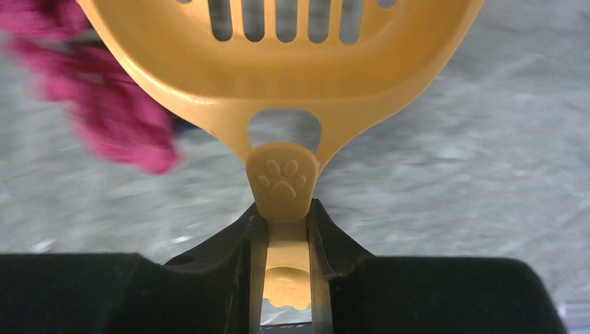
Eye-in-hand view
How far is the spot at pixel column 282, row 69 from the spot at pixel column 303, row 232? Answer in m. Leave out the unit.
0.064
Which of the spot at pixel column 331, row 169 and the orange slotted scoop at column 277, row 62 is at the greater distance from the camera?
spot at pixel column 331, row 169
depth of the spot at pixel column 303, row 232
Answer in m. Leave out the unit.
0.125
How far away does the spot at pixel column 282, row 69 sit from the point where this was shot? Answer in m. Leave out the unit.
0.099
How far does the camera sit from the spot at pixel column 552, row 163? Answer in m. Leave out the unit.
0.186
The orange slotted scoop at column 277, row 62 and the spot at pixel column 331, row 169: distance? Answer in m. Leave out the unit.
0.080
